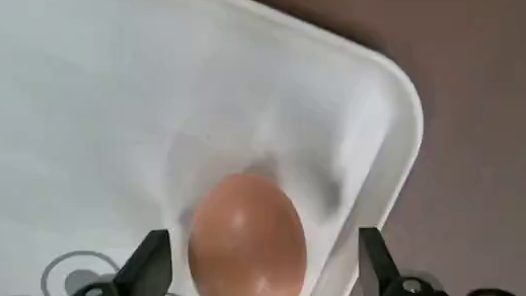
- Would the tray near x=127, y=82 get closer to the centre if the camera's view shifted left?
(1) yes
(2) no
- 1
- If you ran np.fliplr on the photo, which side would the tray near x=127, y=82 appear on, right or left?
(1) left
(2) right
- 2
